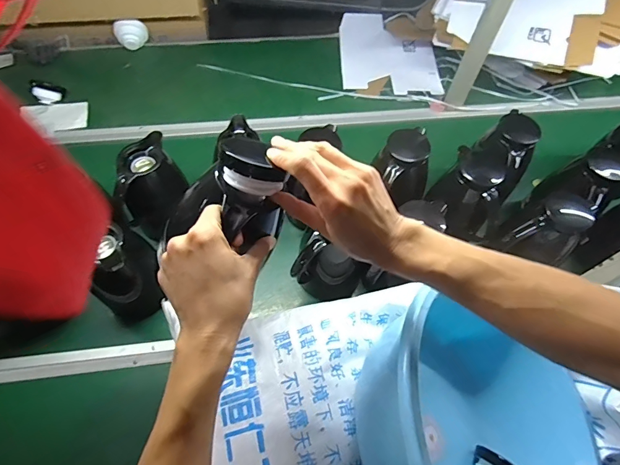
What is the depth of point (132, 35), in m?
1.083
